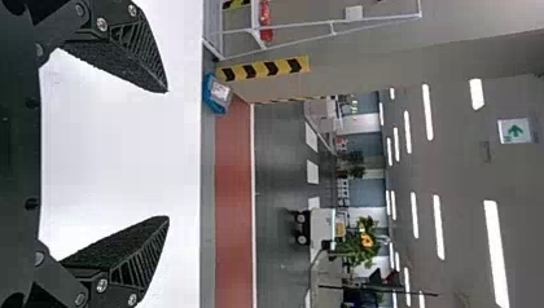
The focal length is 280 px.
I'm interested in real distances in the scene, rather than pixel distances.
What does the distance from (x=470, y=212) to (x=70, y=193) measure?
4.903 metres

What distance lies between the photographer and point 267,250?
11.566 feet

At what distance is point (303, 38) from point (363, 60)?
0.497 meters

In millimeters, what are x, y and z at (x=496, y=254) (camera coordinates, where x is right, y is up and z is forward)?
(2656, -1188, 3259)

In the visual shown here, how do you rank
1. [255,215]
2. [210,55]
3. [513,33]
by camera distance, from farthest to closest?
[255,215], [210,55], [513,33]

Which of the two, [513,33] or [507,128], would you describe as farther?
[507,128]

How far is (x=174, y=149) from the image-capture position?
19.84 inches

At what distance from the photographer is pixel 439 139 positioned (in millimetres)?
5316

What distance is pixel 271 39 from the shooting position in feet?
7.222

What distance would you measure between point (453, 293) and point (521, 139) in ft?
12.219

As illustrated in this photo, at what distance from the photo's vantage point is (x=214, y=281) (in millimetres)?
2177

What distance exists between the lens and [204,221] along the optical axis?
208.7cm

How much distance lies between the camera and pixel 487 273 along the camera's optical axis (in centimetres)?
358.8

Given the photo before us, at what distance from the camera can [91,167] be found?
346 mm

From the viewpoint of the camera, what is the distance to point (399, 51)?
1.988 metres

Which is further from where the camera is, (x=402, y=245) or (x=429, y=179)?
(x=402, y=245)

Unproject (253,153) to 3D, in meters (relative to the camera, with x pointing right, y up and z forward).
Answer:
(-0.214, 0.007, 3.229)

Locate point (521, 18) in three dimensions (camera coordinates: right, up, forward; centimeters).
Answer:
(160.5, 87.2, 177.3)

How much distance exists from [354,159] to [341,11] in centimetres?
1314.1

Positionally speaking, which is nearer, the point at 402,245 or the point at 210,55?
the point at 210,55

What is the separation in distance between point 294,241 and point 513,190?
10.663 ft

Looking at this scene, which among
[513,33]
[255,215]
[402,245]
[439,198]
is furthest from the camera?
[402,245]

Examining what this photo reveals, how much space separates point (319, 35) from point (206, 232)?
1.687 m
